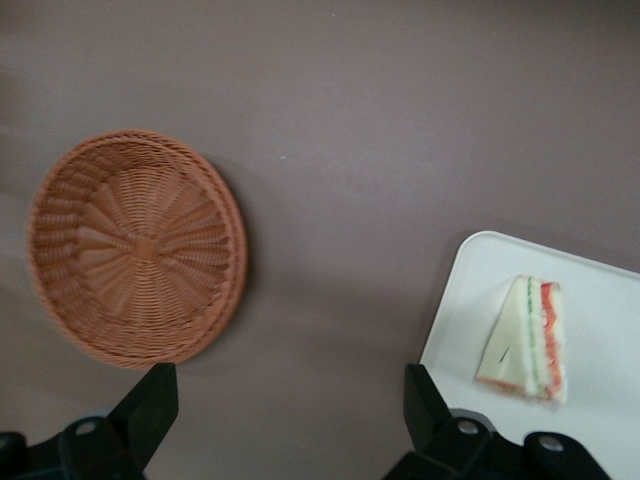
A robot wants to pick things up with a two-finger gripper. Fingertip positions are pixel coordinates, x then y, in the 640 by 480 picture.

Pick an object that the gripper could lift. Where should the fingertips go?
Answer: [[495, 378], [578, 355]]

